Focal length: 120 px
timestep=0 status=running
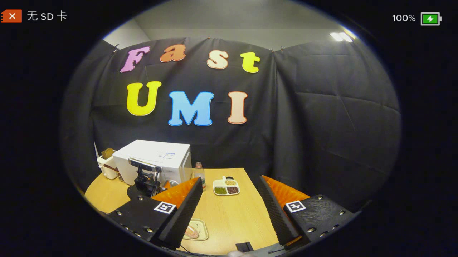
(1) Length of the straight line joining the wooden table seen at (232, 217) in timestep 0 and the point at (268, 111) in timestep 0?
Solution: The straight-line distance between the wooden table seen at (232, 217) in timestep 0 and the point at (268, 111) in timestep 0 is 91.5 centimetres.
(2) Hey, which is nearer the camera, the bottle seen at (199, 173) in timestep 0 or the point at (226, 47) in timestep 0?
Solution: Of the two, the bottle seen at (199, 173) in timestep 0 and the point at (226, 47) in timestep 0, the one nearest the camera is the bottle seen at (199, 173) in timestep 0.
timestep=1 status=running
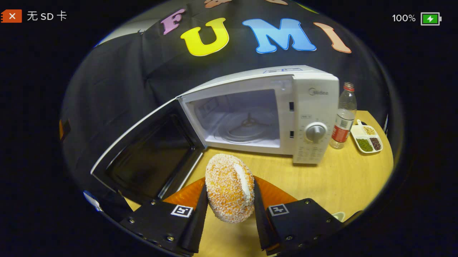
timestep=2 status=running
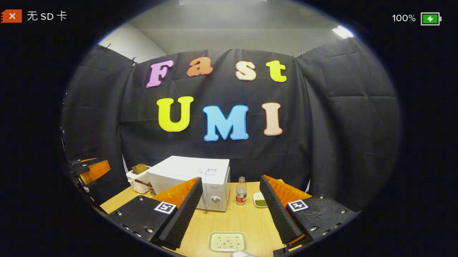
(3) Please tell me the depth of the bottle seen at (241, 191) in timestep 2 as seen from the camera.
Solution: The estimated depth of the bottle seen at (241, 191) in timestep 2 from the camera is 49.6 centimetres.
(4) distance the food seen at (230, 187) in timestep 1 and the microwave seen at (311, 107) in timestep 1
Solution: Measured point to point, the food seen at (230, 187) in timestep 1 and the microwave seen at (311, 107) in timestep 1 are 18.3 centimetres apart.
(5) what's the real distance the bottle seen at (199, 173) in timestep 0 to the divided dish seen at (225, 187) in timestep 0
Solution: The Euclidean distance from the bottle seen at (199, 173) in timestep 0 to the divided dish seen at (225, 187) in timestep 0 measures 19.9 centimetres.
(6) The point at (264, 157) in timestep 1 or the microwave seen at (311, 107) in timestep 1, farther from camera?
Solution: Depth comparison of the point at (264, 157) in timestep 1 and the microwave seen at (311, 107) in timestep 1: the farther is the point at (264, 157) in timestep 1.
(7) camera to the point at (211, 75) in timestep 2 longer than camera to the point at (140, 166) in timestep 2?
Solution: Yes
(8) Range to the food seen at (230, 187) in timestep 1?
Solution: The food seen at (230, 187) in timestep 1 sits 10.3 centimetres from the camera.
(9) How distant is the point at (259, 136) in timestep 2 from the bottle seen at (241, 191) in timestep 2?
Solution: The 3D distance between the bottle seen at (241, 191) in timestep 2 and the point at (259, 136) in timestep 2 comes to 52.7 centimetres.
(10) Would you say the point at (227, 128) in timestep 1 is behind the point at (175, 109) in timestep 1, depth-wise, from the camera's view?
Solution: Yes
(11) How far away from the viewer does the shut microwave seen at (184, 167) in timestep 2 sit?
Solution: Looking through the camera, the shut microwave seen at (184, 167) in timestep 2 is about 52.9 centimetres away.
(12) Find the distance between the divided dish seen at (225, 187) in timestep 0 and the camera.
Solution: The range from the camera to the divided dish seen at (225, 187) in timestep 0 is 59.7 centimetres.
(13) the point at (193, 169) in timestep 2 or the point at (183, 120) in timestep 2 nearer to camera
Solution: For the point at (193, 169) in timestep 2 versus the point at (183, 120) in timestep 2, closer to the camera is the point at (193, 169) in timestep 2.
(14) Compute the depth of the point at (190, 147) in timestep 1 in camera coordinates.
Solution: Looking through the camera, the point at (190, 147) in timestep 1 is about 36.1 centimetres away.
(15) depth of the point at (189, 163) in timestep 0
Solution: From the lens, the point at (189, 163) in timestep 0 is about 67.4 centimetres away.
